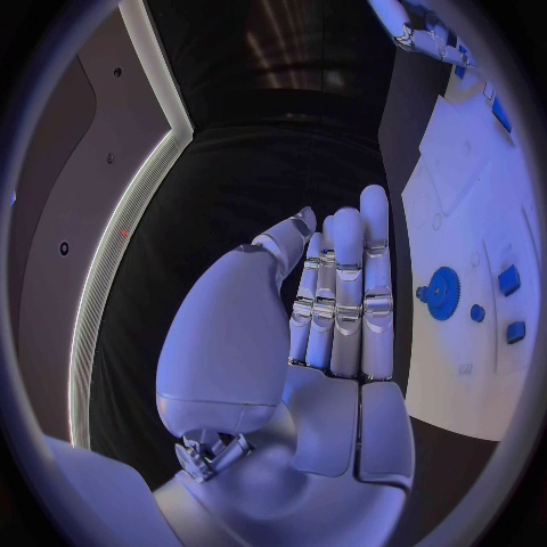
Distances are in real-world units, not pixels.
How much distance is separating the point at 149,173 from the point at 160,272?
1071 millimetres

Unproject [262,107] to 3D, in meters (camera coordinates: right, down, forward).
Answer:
(-0.117, -1.235, 1.116)

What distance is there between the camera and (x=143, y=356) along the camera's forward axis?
0.697 metres

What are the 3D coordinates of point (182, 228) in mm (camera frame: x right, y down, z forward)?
(-630, -249, 928)

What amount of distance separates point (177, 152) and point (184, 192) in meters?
0.798

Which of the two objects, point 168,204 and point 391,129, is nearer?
point 391,129

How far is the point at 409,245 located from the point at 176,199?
56.83 inches

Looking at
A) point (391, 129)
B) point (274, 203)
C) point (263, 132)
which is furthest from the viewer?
point (263, 132)

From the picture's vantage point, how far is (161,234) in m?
0.968

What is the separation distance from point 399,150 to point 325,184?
0.505m

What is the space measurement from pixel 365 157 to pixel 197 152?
1524mm

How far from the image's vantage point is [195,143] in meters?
1.402

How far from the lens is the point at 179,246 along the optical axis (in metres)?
0.879

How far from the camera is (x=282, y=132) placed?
106.4 centimetres

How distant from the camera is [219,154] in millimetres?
1148

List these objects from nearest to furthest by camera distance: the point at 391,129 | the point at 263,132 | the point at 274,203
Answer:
the point at 391,129, the point at 274,203, the point at 263,132

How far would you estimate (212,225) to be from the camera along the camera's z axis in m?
0.873

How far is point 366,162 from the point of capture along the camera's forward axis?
2.680 ft

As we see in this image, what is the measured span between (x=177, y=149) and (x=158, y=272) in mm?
1344

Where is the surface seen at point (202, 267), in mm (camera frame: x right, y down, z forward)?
(-397, -30, 787)

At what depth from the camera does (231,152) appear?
1.112 metres

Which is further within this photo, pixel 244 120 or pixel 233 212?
pixel 244 120

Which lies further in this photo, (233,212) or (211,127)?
(211,127)
